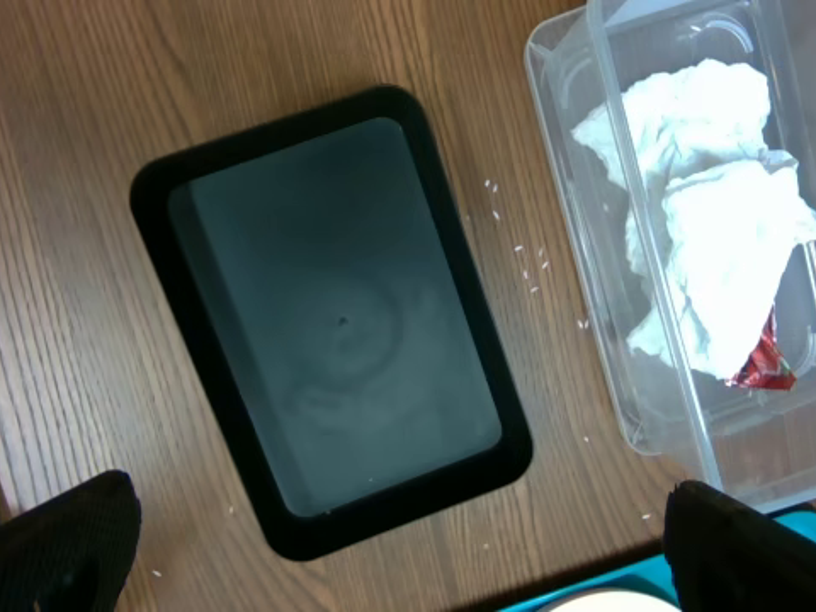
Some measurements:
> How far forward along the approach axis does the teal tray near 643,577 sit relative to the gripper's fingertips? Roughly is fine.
22 cm
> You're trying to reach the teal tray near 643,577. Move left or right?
right
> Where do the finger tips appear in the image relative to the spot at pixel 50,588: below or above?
above
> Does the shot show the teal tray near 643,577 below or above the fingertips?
below
